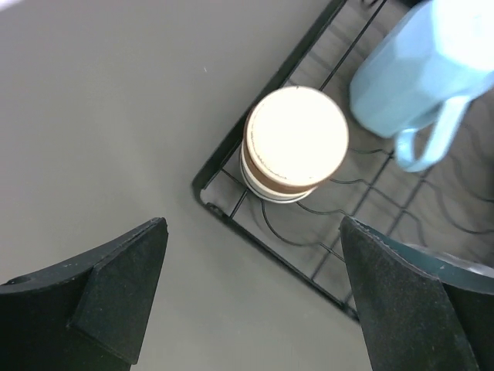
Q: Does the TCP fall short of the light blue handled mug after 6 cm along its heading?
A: yes
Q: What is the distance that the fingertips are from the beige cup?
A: approximately 7.3 cm
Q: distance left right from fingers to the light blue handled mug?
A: 11.2 cm right
